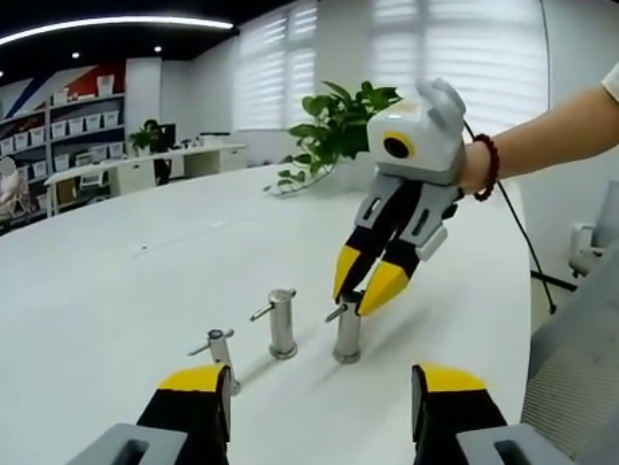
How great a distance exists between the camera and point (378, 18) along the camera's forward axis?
2.167 m

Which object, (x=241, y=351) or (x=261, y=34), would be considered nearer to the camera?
(x=241, y=351)

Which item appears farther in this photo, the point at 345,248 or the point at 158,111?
the point at 158,111

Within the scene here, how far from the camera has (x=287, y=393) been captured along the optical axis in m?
0.205

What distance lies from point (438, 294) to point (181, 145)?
3.819 meters

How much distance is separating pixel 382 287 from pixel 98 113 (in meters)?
5.348

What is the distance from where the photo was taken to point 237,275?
1.264 feet

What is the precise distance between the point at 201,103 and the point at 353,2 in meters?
3.385

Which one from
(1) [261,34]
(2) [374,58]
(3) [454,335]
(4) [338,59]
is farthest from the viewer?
(1) [261,34]

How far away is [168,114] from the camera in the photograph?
4.617 m

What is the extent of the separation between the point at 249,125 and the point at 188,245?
375.7 cm

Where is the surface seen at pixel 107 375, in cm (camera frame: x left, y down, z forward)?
(19.3, 13.3, 19.3)

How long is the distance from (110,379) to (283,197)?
65.9 cm

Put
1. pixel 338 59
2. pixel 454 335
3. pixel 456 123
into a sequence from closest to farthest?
pixel 456 123
pixel 454 335
pixel 338 59

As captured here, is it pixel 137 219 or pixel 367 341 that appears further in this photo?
pixel 137 219

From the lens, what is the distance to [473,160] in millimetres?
224

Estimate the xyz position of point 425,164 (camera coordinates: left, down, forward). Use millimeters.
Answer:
(-91, -54, 206)

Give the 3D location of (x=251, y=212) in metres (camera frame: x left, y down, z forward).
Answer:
(0.138, -0.048, 0.664)

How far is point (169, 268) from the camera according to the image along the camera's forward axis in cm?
39.8

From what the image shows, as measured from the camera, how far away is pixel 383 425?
17.3 cm

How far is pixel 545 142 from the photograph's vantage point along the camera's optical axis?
0.662 ft

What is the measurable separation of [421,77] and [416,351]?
2539 millimetres

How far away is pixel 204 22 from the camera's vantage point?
3.040 m
